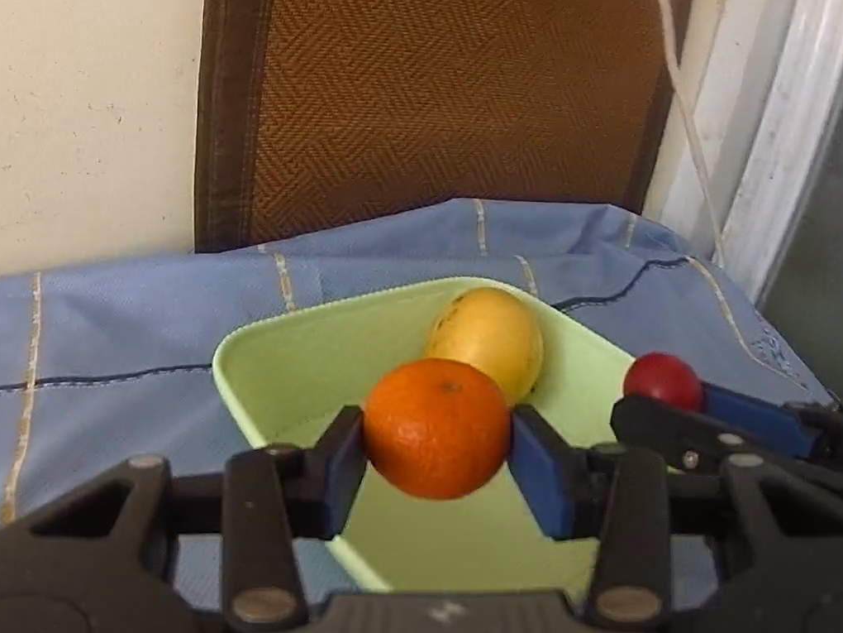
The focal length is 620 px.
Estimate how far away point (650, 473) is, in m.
0.092
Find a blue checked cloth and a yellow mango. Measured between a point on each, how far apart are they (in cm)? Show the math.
Blue checked cloth: at (16, 370), depth ≈ 26.6 cm
Yellow mango: at (497, 341), depth ≈ 27.4 cm
Difference across the image ≈ 25.1 cm
Depth difference = 27.4 − 26.6 = 0.8 cm
Straight-line distance = √(difference across the image² + depth difference²) = √(25.1² + 0.8²) = 25.1 cm
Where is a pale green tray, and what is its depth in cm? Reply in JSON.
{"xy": [264, 370], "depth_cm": 25.9}
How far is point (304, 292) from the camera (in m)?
0.354
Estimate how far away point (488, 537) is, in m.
0.240
